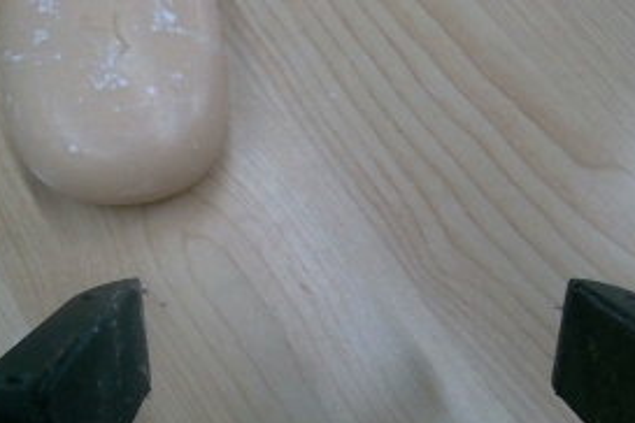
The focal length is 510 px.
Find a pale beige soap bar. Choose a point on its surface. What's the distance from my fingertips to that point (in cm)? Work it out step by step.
Where the fingertips would meet: at (350, 308), depth ≈ 11.2 cm
Pale beige soap bar: at (110, 63), depth ≈ 12.2 cm
Forward = object depth − fingertip depth = 12.2 − 11.2 = 1.0 cm
Right of the fingertips ≈ -5.7 cm
Down from the fingertips ≈ -5.9 cm
Total distance = √(forward² + right² + down²) = √(1.0² + (-5.7)² + (-5.9)²) = 8.3 cm
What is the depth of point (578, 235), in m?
0.152
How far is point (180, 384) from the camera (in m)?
0.128
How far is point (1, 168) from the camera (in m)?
0.140
